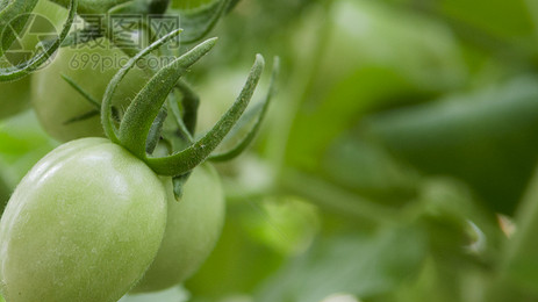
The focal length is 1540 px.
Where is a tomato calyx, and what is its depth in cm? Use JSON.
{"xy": [163, 103], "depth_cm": 25.0}
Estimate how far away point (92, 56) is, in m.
0.269
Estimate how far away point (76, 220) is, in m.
0.242
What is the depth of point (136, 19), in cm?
26.8
